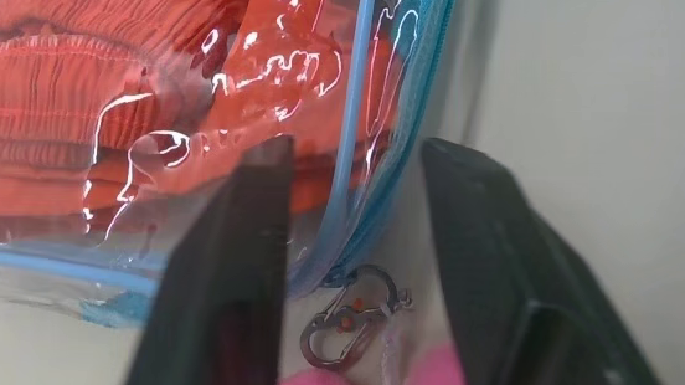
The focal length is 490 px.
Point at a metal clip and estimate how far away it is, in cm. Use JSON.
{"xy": [349, 318], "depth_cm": 14.2}
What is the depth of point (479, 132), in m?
0.152
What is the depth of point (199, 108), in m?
0.130
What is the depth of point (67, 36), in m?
0.145
